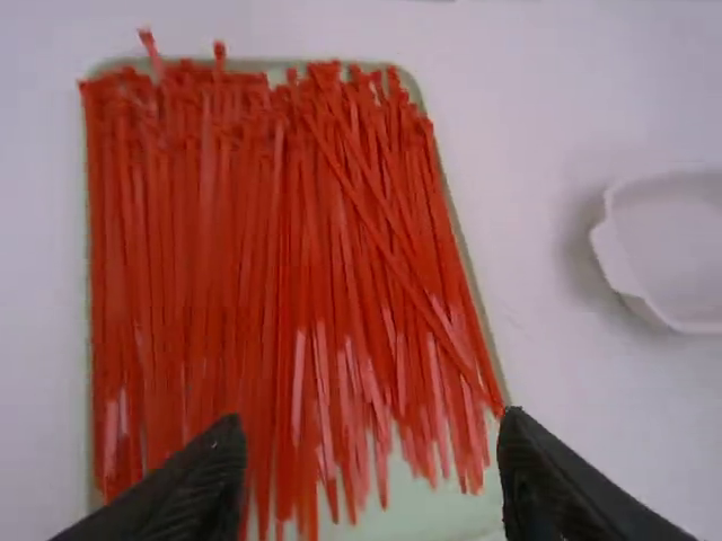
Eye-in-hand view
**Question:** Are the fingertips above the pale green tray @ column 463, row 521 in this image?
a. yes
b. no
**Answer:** a

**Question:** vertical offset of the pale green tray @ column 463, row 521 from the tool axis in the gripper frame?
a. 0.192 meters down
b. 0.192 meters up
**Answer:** a

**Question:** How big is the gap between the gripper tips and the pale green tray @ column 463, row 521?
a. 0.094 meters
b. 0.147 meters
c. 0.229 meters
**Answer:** c

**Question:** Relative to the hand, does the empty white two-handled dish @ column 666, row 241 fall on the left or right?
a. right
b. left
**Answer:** a

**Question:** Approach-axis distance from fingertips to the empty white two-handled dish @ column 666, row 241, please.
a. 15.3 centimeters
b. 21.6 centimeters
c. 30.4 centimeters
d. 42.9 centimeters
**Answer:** c

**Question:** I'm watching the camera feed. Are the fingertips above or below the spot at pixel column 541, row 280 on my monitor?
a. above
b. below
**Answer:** b

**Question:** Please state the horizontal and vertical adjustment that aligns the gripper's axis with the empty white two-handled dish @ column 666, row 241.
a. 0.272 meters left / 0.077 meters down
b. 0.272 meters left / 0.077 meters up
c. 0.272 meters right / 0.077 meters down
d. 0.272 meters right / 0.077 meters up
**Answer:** c

